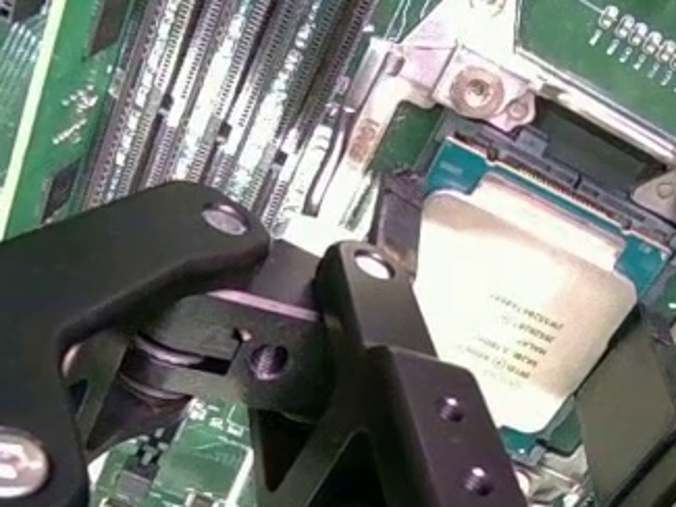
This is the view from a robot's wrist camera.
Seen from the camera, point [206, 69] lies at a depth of 0.143 metres.
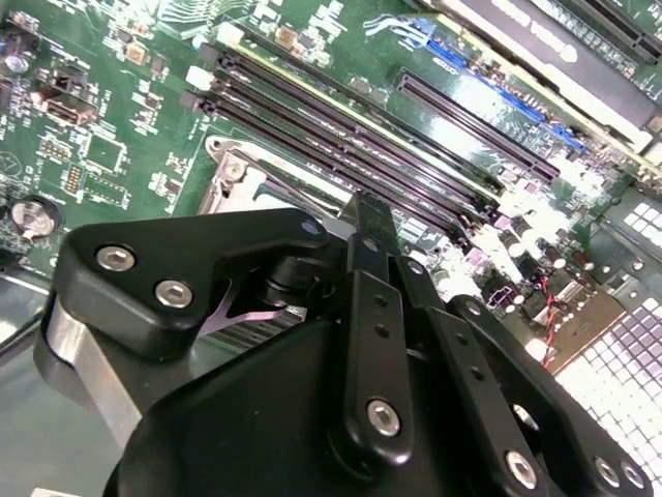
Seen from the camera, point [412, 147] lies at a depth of 0.192 metres.
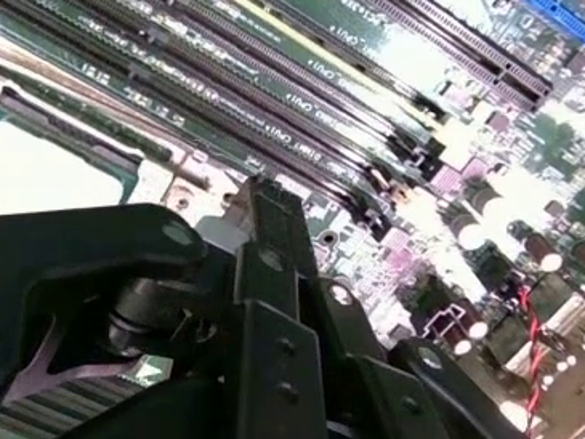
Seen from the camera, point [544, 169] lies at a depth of 0.192 metres.
